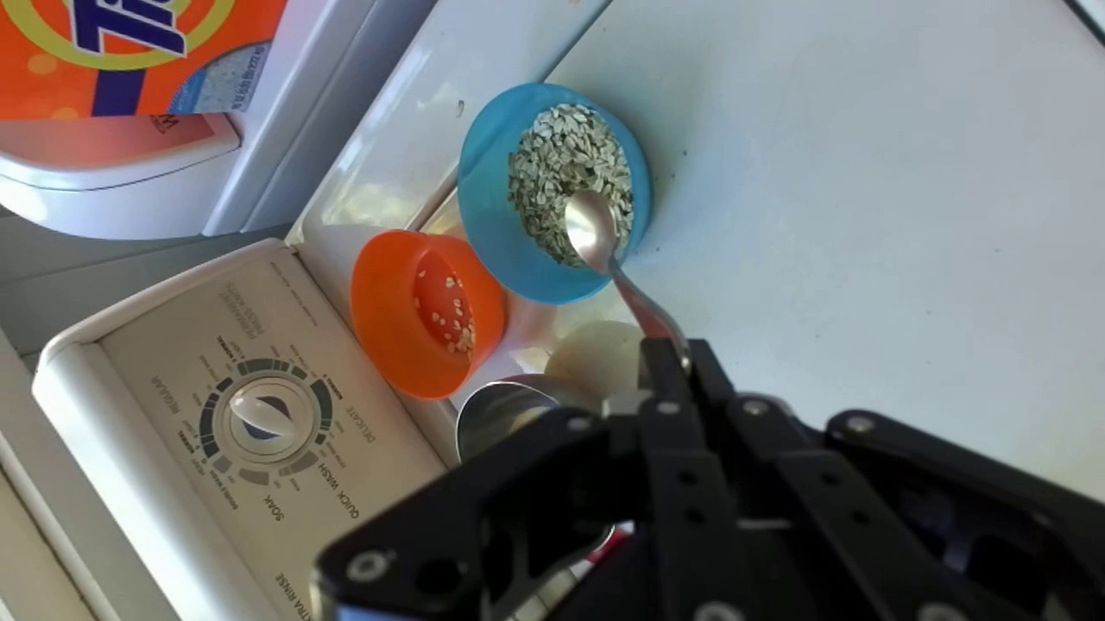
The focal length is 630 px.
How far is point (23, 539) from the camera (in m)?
0.580
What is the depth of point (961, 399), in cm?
30.8
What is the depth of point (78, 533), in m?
0.557
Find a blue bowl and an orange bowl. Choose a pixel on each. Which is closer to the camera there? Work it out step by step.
Blue bowl: pixel (554, 283), depth ≈ 37.6 cm
Orange bowl: pixel (427, 304), depth ≈ 48.2 cm
Depths: 37.6 < 48.2
Closer: blue bowl
